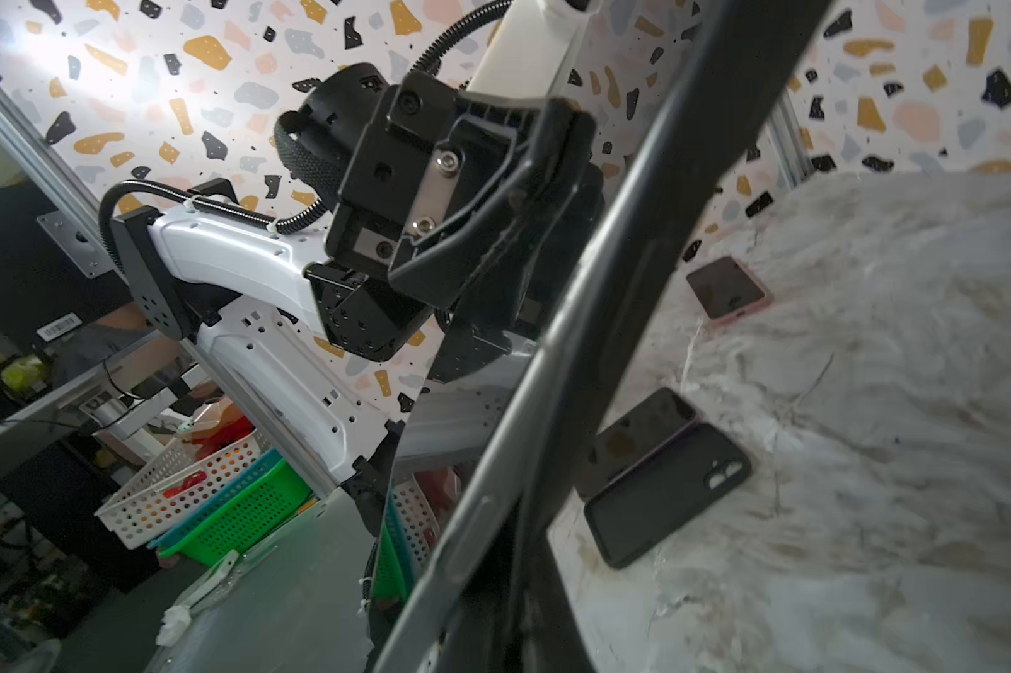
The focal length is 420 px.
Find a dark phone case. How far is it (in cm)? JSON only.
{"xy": [641, 508], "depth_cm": 38.5}
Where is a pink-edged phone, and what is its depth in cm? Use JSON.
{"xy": [725, 286], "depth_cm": 58.6}
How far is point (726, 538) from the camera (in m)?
0.329
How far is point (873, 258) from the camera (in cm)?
48.4
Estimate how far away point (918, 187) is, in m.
0.544
